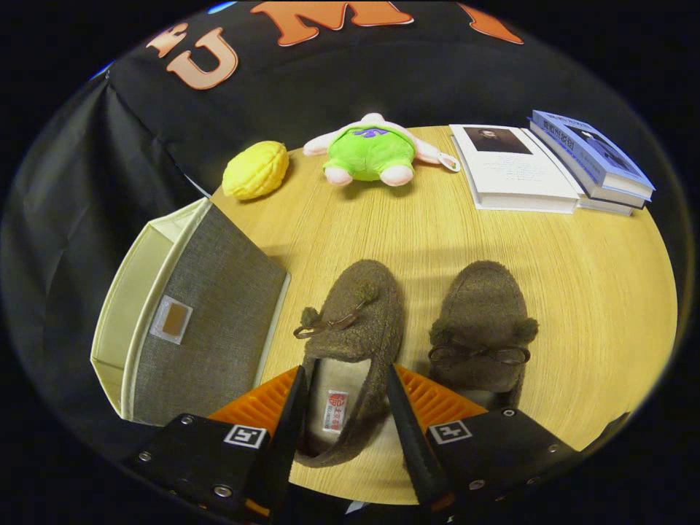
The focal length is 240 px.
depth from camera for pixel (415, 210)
About 33.5cm

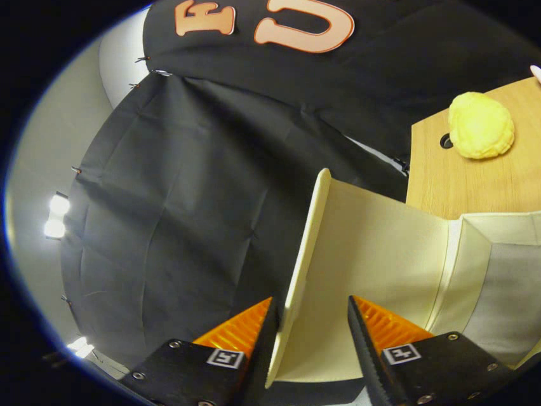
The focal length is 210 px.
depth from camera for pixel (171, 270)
About 70.9cm

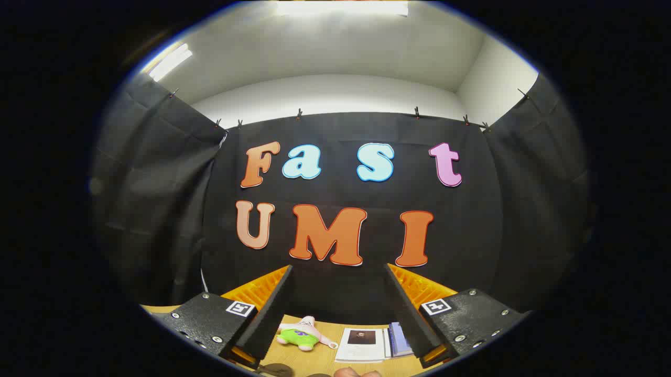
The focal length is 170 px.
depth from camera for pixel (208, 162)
About 107.2cm

